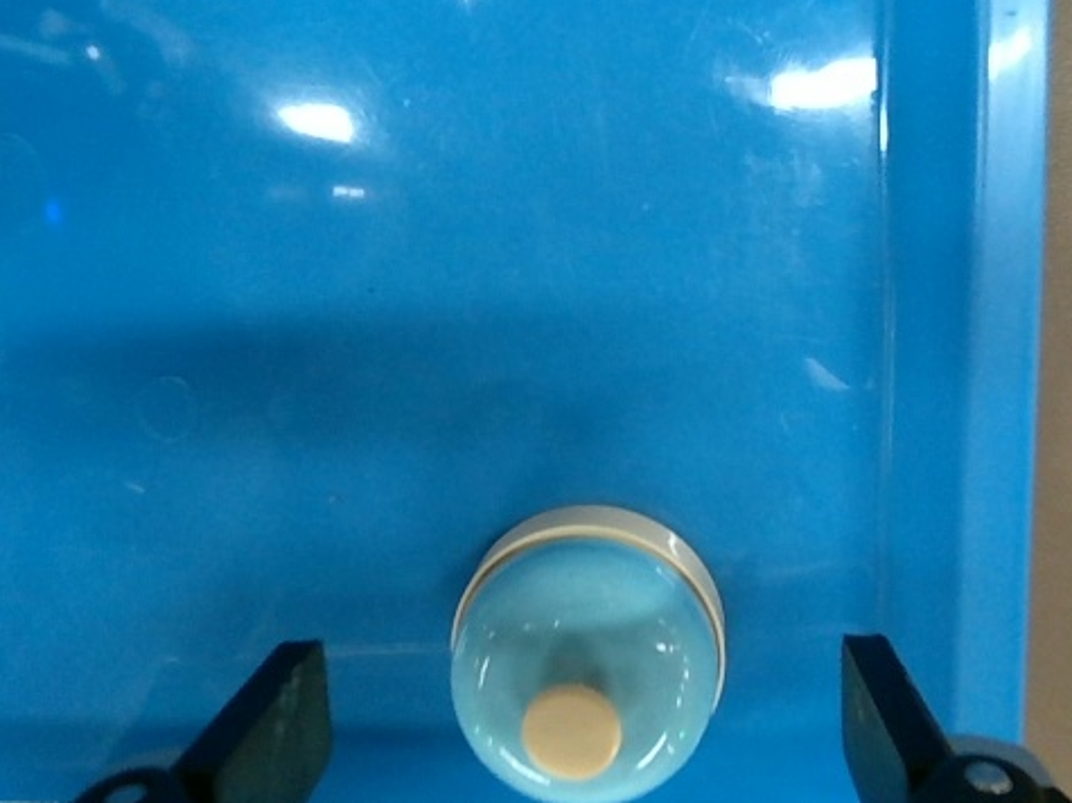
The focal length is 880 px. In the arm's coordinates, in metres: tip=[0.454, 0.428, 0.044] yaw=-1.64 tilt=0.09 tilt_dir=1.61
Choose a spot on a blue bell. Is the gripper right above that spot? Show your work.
Blue bell: pixel (590, 653)
Where the gripper would land: (595, 613)
Error right in the image: about -0.001 m
Error up in the image: about -0.007 m
Image right, in the arm's axes = (cos(yaw), sin(yaw)) = (cos(-1.64), sin(-1.64)) = (-0.069, -0.998)
Image up, in the arm's axes = (-sin(yaw), cos(yaw)) = (0.998, -0.069)
Move = error right * image right + error up * image up = -0.001 * (-0.069, -0.998) + (-0.007) * (0.998, -0.069) = (-0.007, 0.001) m
Goal = tip + move = (0.454, 0.428) + (-0.007, 0.001) = (0.447, 0.429) m
Distance to move = sqrt((-0.007)^2 + 0.001^2) = 0.007 m
Lined up (within 0.02 m)? 0.007 < 0.02, so yes
